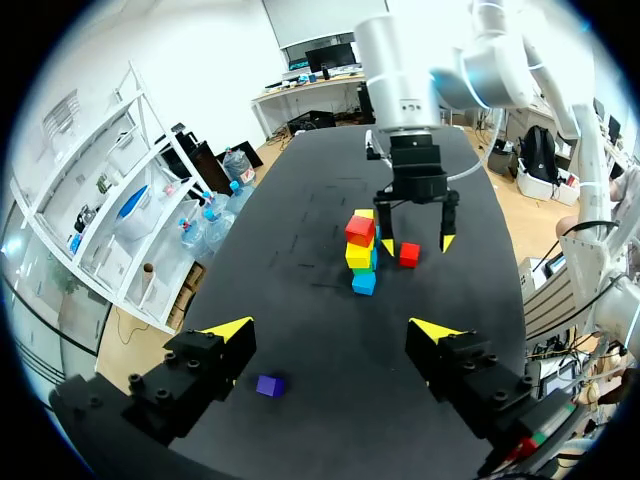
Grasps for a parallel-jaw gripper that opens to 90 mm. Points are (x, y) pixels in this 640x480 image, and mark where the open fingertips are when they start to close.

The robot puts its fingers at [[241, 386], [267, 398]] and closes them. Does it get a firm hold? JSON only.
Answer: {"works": false, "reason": "finger_hits_object"}

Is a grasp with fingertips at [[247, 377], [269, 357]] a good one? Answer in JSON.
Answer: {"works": false, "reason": "misses"}

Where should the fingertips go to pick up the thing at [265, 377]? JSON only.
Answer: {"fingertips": [[262, 404], [286, 366]]}

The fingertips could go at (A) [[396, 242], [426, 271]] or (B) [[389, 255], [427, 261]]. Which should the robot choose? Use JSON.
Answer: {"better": "A", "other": "blocked"}

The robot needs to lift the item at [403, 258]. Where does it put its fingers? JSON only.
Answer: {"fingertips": [[402, 276], [411, 242]]}

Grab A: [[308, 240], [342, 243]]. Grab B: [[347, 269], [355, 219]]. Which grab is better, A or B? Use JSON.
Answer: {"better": "B", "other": "misses"}

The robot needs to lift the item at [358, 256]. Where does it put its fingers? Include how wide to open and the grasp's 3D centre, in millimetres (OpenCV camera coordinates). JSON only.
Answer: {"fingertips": [[340, 259], [380, 230]], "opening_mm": 73, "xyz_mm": [44, 0, 295]}

